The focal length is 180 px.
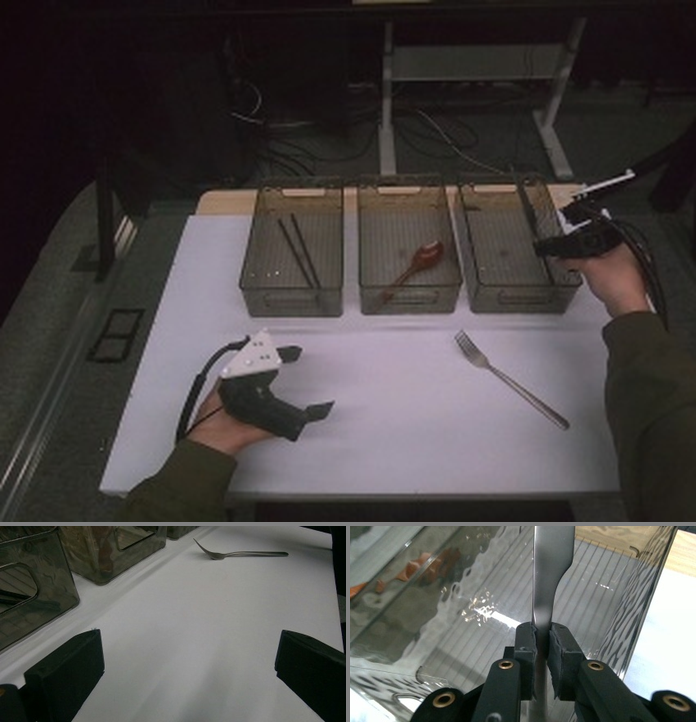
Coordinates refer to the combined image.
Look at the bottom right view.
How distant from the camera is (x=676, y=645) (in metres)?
0.172

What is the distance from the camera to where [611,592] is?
19.7 centimetres

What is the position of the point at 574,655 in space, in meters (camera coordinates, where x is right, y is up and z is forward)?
(0.021, -0.013, 0.073)

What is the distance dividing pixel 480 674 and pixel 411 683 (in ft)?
0.202

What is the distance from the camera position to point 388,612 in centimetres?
12.4

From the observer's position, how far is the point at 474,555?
0.179m

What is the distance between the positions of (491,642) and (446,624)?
0.051 meters

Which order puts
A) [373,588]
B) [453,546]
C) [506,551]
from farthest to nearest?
1. [506,551]
2. [453,546]
3. [373,588]

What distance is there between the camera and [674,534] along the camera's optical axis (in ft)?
0.422

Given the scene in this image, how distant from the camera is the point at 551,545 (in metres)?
0.093

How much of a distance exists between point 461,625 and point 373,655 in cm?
8.1

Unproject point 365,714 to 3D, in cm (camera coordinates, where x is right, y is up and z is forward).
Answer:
(-14.9, -8.6, 16.7)

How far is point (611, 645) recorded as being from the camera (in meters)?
0.141

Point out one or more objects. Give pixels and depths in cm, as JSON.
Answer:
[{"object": "knife", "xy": [552, 578], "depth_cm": 9.3}]

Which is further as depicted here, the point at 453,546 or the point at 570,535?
the point at 453,546

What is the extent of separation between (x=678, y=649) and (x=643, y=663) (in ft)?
0.123

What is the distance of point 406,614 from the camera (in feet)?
0.450

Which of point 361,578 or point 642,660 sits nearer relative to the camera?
point 642,660
